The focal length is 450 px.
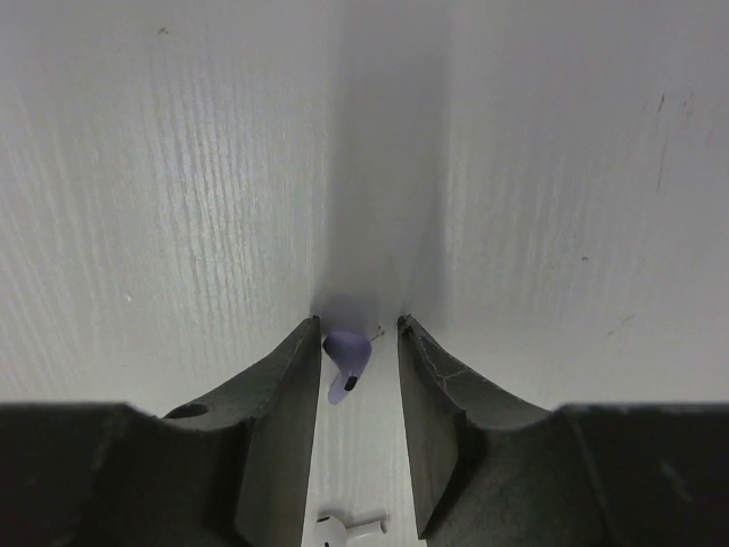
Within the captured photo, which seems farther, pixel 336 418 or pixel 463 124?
pixel 336 418

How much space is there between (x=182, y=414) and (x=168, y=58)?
0.302 feet

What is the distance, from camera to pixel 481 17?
4.38 inches

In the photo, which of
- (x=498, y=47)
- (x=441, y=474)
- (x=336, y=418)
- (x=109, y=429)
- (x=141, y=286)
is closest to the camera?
(x=109, y=429)

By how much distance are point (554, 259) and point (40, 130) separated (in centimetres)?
15.6

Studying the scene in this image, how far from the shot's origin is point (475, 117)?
0.122 m

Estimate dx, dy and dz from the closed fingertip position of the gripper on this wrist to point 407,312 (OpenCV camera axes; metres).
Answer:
(0.016, -0.004, 0.001)

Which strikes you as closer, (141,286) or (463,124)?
(463,124)

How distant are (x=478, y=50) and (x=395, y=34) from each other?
0.022 metres

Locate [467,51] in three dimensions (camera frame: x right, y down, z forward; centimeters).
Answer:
(2.7, -5.8, 11.5)

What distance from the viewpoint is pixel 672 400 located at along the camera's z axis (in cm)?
17.1

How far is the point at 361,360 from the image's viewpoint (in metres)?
0.150

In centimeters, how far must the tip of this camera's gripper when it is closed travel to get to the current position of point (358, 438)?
5.5

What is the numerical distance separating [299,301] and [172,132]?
0.206ft

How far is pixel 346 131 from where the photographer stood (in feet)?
0.405

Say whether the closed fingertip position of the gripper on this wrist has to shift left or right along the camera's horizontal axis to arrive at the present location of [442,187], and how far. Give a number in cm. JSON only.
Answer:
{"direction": "right", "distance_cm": 2.5}

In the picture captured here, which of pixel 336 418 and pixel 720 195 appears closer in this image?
pixel 720 195

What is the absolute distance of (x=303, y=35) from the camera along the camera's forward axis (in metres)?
0.112

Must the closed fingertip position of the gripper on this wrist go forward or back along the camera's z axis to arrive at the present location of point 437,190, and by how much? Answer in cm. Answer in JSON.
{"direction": "back", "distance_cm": 1.8}

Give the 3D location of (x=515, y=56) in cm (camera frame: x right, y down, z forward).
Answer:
(4.0, -5.7, 11.6)

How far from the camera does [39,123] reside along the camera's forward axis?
0.396ft

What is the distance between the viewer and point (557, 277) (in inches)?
5.73

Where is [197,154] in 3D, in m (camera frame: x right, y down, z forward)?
(-0.047, -0.034, 0.125)

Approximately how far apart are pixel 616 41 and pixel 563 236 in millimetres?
55

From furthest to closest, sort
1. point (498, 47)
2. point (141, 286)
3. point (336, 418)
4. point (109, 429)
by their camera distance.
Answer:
point (336, 418) → point (141, 286) → point (498, 47) → point (109, 429)

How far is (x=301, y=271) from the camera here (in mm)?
143

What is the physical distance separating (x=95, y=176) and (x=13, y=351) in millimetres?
77
